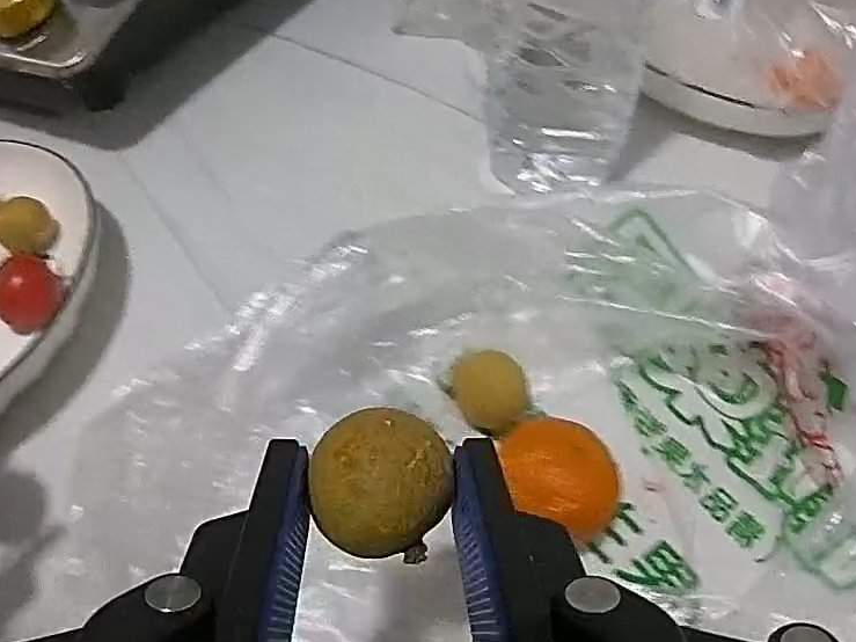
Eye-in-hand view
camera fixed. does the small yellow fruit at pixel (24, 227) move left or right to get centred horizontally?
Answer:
Right
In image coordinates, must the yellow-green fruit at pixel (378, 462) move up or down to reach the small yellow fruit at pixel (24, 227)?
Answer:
Up
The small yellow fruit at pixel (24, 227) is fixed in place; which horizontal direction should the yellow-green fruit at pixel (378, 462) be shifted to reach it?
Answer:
Left
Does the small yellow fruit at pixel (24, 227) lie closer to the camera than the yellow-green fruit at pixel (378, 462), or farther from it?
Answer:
Farther
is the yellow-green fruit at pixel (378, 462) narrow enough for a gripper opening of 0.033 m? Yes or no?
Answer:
Yes
